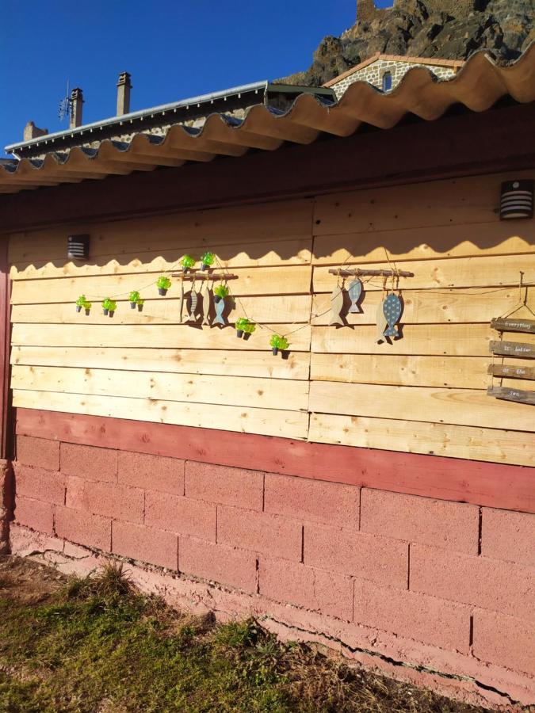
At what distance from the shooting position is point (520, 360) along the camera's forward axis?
313cm

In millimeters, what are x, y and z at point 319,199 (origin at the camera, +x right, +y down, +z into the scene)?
(348, -1064, 3801)

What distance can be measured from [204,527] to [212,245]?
210cm

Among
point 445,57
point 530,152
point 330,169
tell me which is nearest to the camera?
point 530,152

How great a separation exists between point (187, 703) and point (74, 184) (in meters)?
3.99

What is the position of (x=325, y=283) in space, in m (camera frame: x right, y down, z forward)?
(0.39, -0.49, 3.75)

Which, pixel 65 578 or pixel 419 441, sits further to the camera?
pixel 65 578

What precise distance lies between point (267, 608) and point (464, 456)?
1.72m

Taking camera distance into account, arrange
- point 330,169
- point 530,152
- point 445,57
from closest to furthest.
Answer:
1. point 530,152
2. point 330,169
3. point 445,57

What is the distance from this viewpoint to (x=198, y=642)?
3762mm

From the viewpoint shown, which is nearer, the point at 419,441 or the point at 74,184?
the point at 419,441

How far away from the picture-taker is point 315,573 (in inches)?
146

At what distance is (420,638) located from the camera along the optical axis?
336 centimetres

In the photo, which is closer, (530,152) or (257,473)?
(530,152)

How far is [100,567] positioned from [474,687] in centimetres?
294

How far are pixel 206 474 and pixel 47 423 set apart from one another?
1.78m

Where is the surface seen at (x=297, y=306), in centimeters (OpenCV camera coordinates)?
(21, -34, 385)

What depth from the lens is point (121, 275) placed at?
4660 millimetres

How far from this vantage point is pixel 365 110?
3.01 meters

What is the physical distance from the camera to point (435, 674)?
3.28 m

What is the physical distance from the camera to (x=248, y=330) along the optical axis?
3.99 m

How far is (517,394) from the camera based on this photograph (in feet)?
10.1

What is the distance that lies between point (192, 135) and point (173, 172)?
3.31 ft
